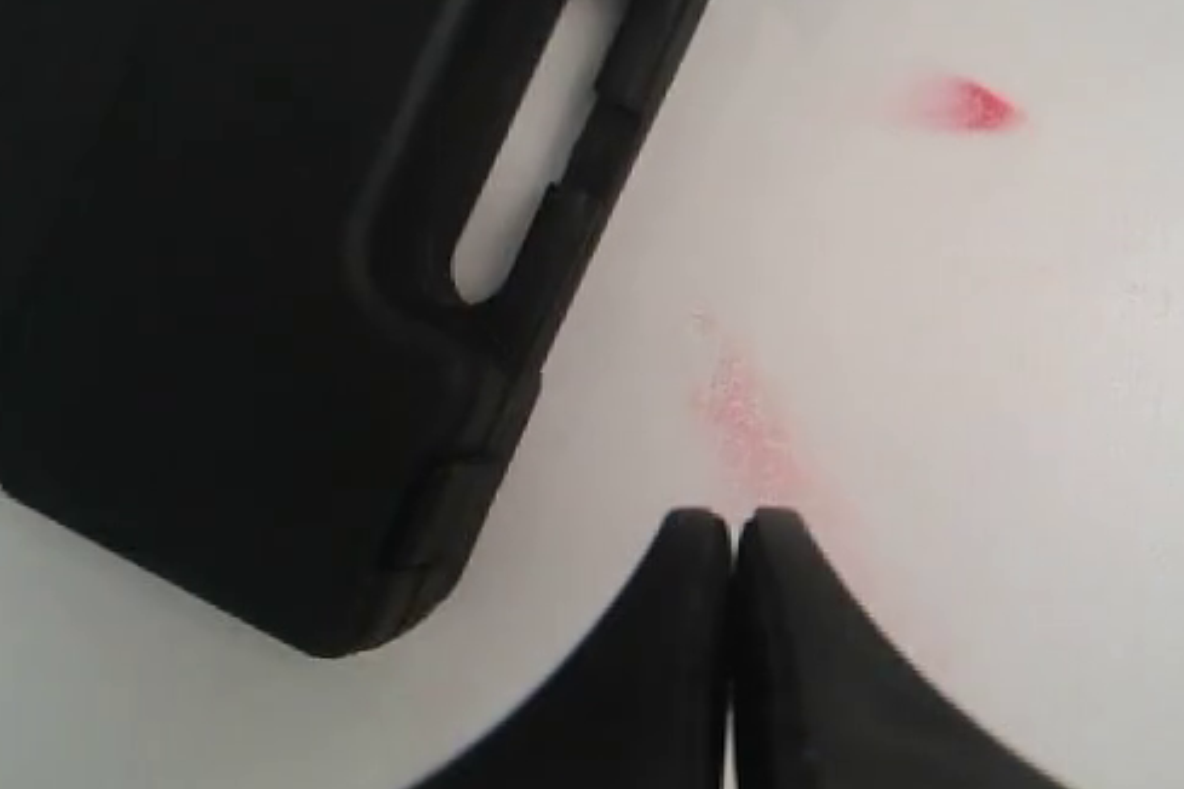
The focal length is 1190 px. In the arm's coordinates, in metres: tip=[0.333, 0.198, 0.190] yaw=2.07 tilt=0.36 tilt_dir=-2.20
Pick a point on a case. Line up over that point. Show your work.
Case: at (248, 22)
Where the gripper would land: (826, 434)
Error right in the image ≈ -0.136 m
Error up in the image ≈ 0.097 m
Image right, in the arm's axes = (cos(yaw), sin(yaw)) = (cos(2.07), sin(2.07)) = (-0.479, 0.878)
Image up, in the arm's axes = (-sin(yaw), cos(yaw)) = (-0.878, -0.479)
Move = error right · image right + error up · image up = -0.136 · (-0.479, 0.878) + 0.097 · (-0.878, -0.479) = (-0.020, -0.166) m
Target = tip + move = (0.333, 0.198) + (-0.020, -0.166) = (0.313, 0.032) m
Distance to move = √((-0.020)² + (-0.166)²) = 0.167 m
Lined up already (within 0.02 m)? 0.167 ≥ 0.02, so no
